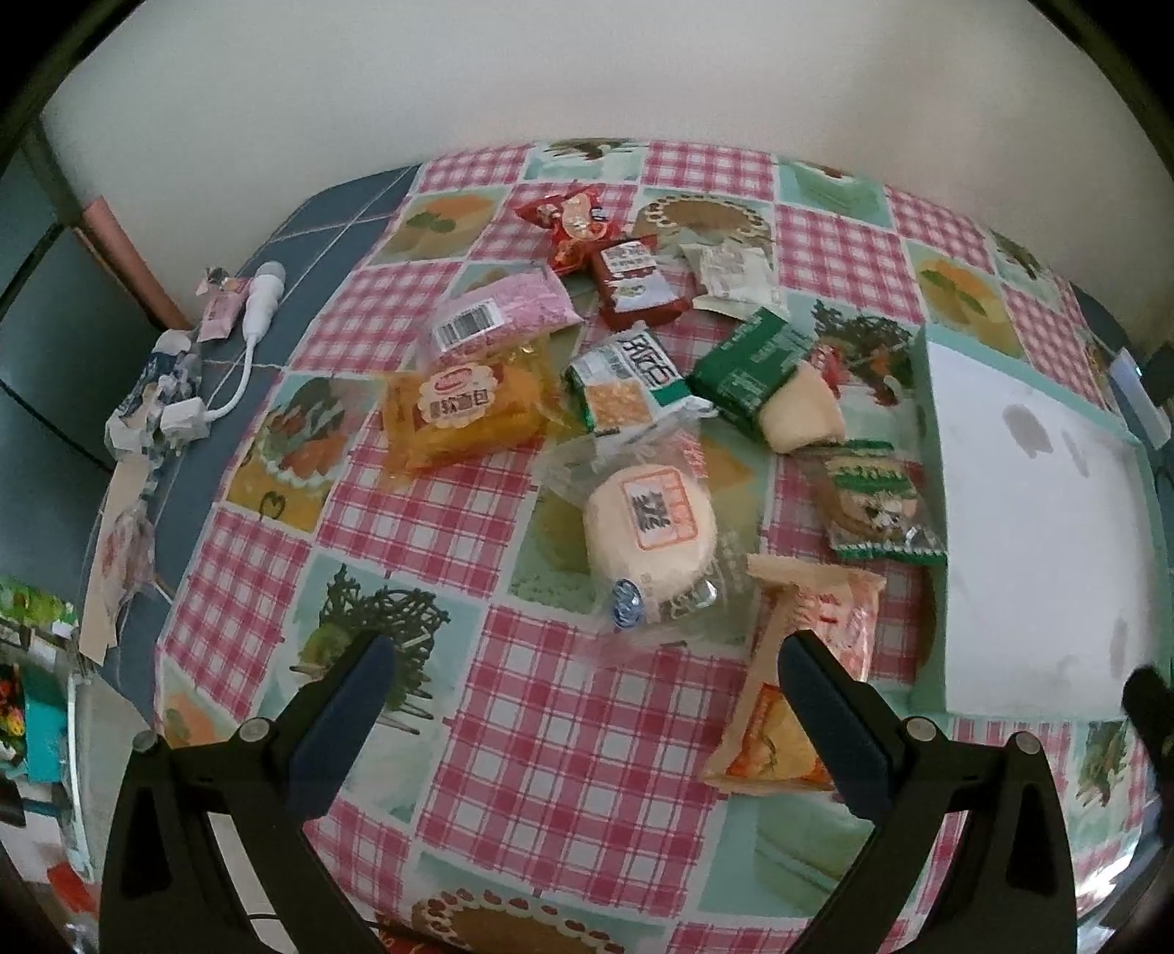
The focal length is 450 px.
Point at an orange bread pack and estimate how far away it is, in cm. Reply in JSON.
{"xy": [467, 408], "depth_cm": 21.2}
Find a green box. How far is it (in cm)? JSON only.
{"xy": [756, 364], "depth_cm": 21.7}
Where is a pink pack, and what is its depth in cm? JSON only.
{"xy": [500, 316], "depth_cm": 24.4}
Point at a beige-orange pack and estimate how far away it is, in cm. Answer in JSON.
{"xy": [822, 612], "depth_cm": 14.9}
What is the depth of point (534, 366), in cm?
22.9
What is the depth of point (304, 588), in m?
0.22
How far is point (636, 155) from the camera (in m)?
0.34
